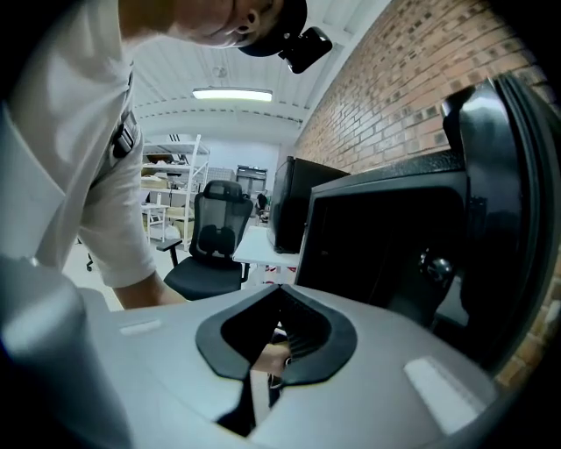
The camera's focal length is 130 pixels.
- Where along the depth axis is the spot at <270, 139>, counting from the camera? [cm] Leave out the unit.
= 265.7
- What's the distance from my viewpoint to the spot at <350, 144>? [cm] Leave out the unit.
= 73.6
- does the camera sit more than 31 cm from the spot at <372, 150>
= Yes
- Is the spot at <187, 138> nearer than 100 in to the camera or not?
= No
